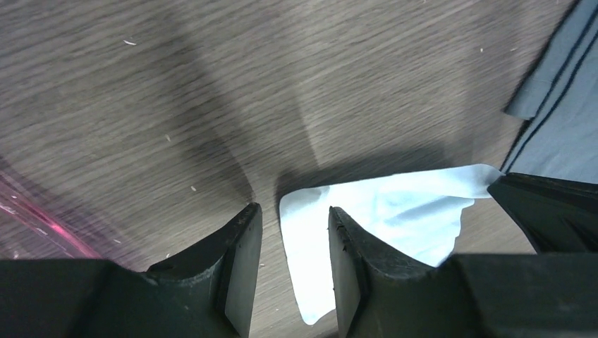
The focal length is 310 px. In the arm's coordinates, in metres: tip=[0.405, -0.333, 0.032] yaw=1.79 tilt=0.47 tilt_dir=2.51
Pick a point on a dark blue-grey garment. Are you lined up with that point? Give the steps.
Dark blue-grey garment: at (555, 100)
Where the gripper would land: (287, 196)
Error right in the image ≈ 0.164 m
Error up in the image ≈ 0.034 m
Image right, in the arm's axes = (cos(yaw), sin(yaw)) = (cos(1.79), sin(1.79)) = (-0.217, 0.976)
Image up, in the arm's axes = (-sin(yaw), cos(yaw)) = (-0.976, -0.217)
Move = error right × image right + error up × image up = 0.164 × (-0.217, 0.976) + 0.034 × (-0.976, -0.217) = (-0.069, 0.153) m
Target = tip + move = (0.405, -0.333) + (-0.069, 0.153) = (0.336, -0.180) m
Distance to move = √((-0.069)² + 0.153²) = 0.168 m
Lined up (within 0.02 m)? 0.168 ≥ 0.02, so no
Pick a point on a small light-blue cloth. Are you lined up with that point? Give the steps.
Small light-blue cloth: at (405, 207)
Where the gripper would land: (287, 196)
Error right in the image ≈ 0.080 m
Error up in the image ≈ -0.030 m
Image right, in the arm's axes = (cos(yaw), sin(yaw)) = (cos(1.79), sin(1.79)) = (-0.217, 0.976)
Image up, in the arm's axes = (-sin(yaw), cos(yaw)) = (-0.976, -0.217)
Move = error right × image right + error up × image up = 0.080 × (-0.217, 0.976) + (-0.030) × (-0.976, -0.217) = (0.012, 0.085) m
Target = tip + move = (0.405, -0.333) + (0.012, 0.085) = (0.417, -0.248) m
Distance to move = √(0.012² + 0.085²) = 0.086 m
Lined up (within 0.02 m)? 0.086 ≥ 0.02, so no
